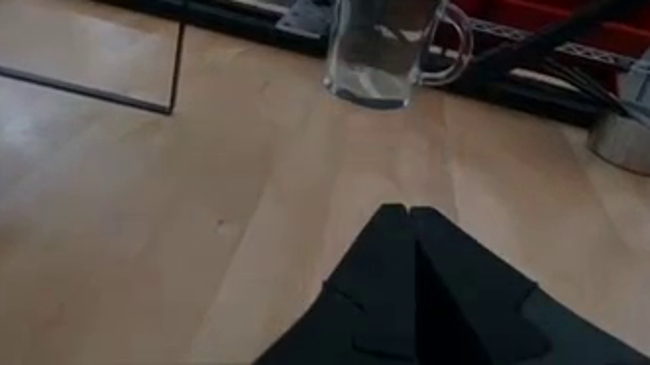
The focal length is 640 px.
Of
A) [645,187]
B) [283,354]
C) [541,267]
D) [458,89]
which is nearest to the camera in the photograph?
[283,354]

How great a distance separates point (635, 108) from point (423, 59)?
22.0 cm

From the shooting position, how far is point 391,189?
45.8 centimetres

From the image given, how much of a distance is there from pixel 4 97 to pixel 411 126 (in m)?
0.325

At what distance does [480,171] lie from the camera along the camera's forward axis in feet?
1.689

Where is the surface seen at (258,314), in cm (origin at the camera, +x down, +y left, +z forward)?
(6.3, 3.2, 31.5)

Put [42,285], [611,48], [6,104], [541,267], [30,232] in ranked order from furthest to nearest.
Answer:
[611,48] > [6,104] > [541,267] > [30,232] > [42,285]

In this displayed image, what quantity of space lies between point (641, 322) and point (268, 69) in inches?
15.54

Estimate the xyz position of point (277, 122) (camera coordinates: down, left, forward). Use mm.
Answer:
(-49, 38, 516)

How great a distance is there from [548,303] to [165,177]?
1.181 ft

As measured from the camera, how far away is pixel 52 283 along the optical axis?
0.305m

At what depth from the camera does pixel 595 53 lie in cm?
187.3

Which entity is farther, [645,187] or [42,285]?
[645,187]

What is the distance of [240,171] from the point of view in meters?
0.433

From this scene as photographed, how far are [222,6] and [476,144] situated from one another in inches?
13.50

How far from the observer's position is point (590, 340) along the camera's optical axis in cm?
6.3

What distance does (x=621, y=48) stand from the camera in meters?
1.857

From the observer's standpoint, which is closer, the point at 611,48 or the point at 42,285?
the point at 42,285

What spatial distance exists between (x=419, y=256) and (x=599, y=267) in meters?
0.381

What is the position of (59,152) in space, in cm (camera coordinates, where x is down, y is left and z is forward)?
(-2.0, 16.6, 40.7)

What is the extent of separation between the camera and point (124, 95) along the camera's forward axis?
1.640ft

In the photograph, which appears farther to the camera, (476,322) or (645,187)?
(645,187)

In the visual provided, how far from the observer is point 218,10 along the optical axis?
2.312ft
